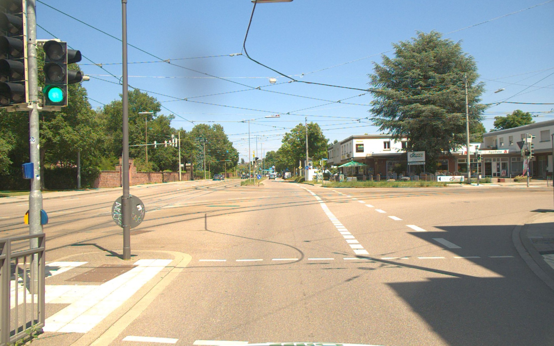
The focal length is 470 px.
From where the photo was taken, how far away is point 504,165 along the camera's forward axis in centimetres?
6869

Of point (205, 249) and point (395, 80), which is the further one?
point (395, 80)

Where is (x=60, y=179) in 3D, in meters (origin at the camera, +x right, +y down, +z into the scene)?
(-24.66, 0.99, 51.89)

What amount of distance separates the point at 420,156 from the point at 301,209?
4301 cm

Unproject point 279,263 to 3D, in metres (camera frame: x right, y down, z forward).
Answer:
(-0.04, 1.54, 8.03)

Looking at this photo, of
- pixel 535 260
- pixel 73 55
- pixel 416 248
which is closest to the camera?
pixel 73 55

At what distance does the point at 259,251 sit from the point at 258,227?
4028mm

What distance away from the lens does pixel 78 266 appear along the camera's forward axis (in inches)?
306

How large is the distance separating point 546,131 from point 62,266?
62786 mm

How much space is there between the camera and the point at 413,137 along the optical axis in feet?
201

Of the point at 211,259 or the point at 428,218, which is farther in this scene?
the point at 428,218

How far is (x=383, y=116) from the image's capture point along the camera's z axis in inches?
2488

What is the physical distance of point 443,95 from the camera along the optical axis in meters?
54.7

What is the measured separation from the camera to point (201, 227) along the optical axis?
13.4 m

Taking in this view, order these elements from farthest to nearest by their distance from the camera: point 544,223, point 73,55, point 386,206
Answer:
1. point 386,206
2. point 544,223
3. point 73,55

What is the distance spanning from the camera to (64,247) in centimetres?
991

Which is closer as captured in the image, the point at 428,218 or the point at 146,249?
the point at 146,249

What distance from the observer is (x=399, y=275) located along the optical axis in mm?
6912

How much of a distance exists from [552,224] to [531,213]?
3674mm

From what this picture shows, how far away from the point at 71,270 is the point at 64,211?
1551 cm

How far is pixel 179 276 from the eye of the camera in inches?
278

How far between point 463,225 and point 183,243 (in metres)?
7.76

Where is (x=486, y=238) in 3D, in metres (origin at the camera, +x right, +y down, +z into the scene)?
(4.68, 1.47, 10.64)
